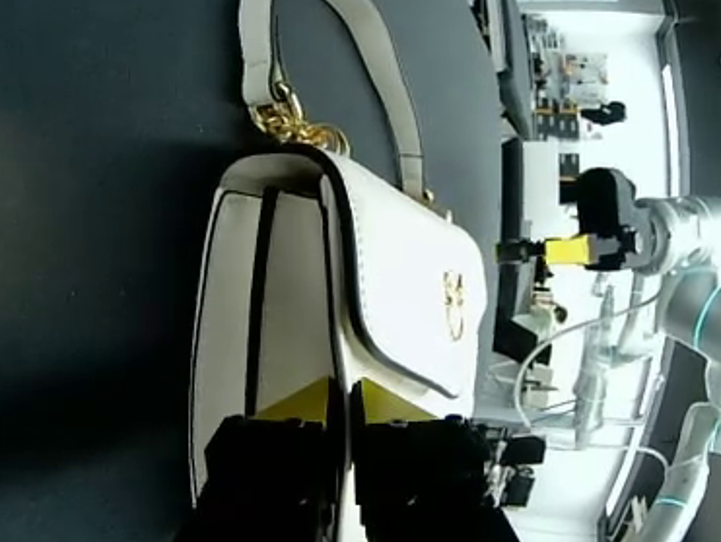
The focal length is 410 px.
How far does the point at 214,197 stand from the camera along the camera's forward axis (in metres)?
0.129

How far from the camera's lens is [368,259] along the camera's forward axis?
4.81 inches

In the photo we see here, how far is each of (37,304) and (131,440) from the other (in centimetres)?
5.3

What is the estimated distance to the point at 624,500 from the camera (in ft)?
12.547

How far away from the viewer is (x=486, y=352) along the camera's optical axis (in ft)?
2.557

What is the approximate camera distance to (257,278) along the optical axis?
12.5 centimetres

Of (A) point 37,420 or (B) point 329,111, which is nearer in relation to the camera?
(A) point 37,420

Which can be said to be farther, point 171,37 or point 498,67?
point 498,67

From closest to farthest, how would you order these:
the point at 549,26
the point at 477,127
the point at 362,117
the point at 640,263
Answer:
the point at 362,117 < the point at 640,263 < the point at 477,127 < the point at 549,26

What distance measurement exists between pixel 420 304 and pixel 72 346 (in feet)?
0.387

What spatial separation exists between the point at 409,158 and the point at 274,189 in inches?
6.66

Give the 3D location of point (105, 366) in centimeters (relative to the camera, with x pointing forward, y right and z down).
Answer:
(10.0, -7.2, 2.9)

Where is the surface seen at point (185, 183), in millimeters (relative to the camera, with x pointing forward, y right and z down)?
(122, -56, -28)

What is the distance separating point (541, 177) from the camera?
157.7 centimetres

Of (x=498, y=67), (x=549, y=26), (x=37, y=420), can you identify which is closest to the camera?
(x=37, y=420)

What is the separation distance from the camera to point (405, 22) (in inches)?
11.34

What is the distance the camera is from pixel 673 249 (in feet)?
1.277

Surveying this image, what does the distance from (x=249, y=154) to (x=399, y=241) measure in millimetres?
59

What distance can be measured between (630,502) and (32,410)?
5786mm

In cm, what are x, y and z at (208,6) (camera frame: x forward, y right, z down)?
(11.6, -5.3, -9.3)

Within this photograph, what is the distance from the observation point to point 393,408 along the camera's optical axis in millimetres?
98

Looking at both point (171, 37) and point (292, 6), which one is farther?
point (292, 6)

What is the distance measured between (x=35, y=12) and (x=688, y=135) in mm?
5071
